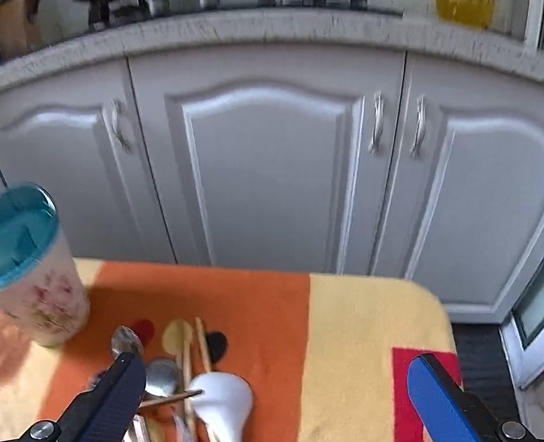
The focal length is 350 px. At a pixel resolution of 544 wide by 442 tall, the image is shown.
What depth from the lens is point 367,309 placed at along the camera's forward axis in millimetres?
345

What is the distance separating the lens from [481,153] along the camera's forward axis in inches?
20.81

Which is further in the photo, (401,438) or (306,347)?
(306,347)

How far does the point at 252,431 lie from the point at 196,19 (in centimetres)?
51.5

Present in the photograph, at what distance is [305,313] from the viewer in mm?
344

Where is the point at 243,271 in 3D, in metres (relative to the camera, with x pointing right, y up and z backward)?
(-0.033, -0.058, -0.392)

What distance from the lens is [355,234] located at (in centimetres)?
68.1

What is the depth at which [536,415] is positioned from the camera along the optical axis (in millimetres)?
625

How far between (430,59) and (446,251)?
41.1 cm

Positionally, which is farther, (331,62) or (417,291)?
(331,62)

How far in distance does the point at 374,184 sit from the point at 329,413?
43.6cm

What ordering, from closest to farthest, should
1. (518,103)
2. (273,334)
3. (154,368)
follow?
(154,368), (273,334), (518,103)

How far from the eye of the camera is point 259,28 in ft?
1.441

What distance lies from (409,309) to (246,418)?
0.203 metres

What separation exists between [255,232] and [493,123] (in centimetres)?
50.4

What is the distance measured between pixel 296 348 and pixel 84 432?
26.6 centimetres

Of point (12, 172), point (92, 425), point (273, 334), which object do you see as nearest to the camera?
point (92, 425)

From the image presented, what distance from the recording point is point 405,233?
0.665 m

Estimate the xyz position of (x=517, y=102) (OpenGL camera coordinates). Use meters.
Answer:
(0.409, 0.215, -0.453)

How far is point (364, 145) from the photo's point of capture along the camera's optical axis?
0.560 m

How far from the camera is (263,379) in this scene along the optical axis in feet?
0.941

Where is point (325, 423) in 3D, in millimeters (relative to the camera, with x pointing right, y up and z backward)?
(45, -167, -250)

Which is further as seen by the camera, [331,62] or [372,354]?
[331,62]
